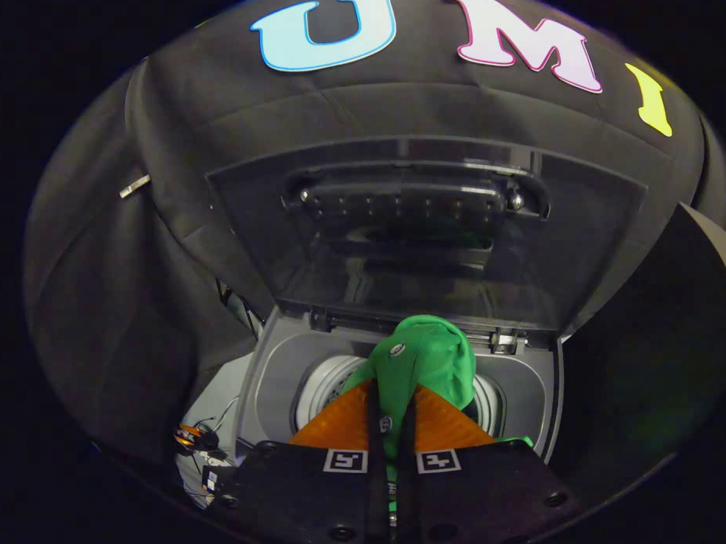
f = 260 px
> How much further from the camera does the point at (223,155) appear to be than the grey top-loading washing machine at (264,380)?
Approx. 241 mm.
> How much further from the camera does the point at (247,278) appear to be than the point at (293,141)?
Approx. 406 mm.
> How much further from the camera does the point at (249,136) appear to be than the point at (382,299)?
Approx. 211 mm.
> What's the distance from my viewpoint to the point at (510,266)?
Approx. 187 mm.
> Give me the depth of the point at (302,212).
Approx. 207 mm.
